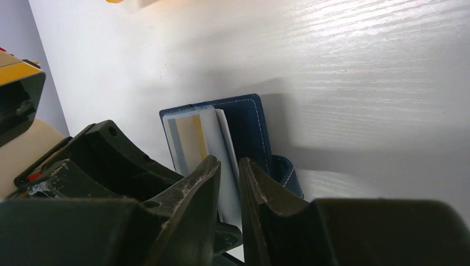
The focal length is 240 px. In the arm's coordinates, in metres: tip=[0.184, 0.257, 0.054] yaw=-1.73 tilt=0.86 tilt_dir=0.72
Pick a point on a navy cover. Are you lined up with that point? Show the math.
Navy cover: pixel (249, 127)
Where the gripper would land if lowered vertically: (263, 143)
Error right in the picture ≈ -0.015 m
Error up in the picture ≈ 0.008 m
Picture right, in the arm's axes = (cos(yaw), sin(yaw)) = (cos(-1.73), sin(-1.73)) = (-0.159, -0.987)
Picture up, in the arm's axes = (-sin(yaw), cos(yaw)) = (0.987, -0.159)
Move = error right × picture right + error up × picture up = -0.015 × (-0.159, -0.987) + 0.008 × (0.987, -0.159) = (0.010, 0.014) m
Goal = tip + move = (0.184, 0.257) + (0.010, 0.014) = (0.194, 0.271) m
Length of the move = √(0.010² + 0.014²) = 0.017 m
Lined up (within 0.02 m)? 0.017 < 0.02, so yes
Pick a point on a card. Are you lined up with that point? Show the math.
Card: pixel (194, 141)
Where the gripper would land if lowered vertically: (263, 143)
Error right in the picture ≈ -0.046 m
Error up in the picture ≈ -0.003 m
Picture right, in the arm's axes = (cos(yaw), sin(yaw)) = (cos(-1.73), sin(-1.73)) = (-0.159, -0.987)
Picture up, in the arm's axes = (-sin(yaw), cos(yaw)) = (0.987, -0.159)
Move = error right × picture right + error up × picture up = -0.046 × (-0.159, -0.987) + (-0.003) × (0.987, -0.159) = (0.004, 0.046) m
Goal = tip + move = (0.184, 0.257) + (0.004, 0.046) = (0.188, 0.303) m
Length of the move = √(0.004² + 0.046²) = 0.046 m
Lined up (within 0.02 m)? 0.046 ≥ 0.02, so no
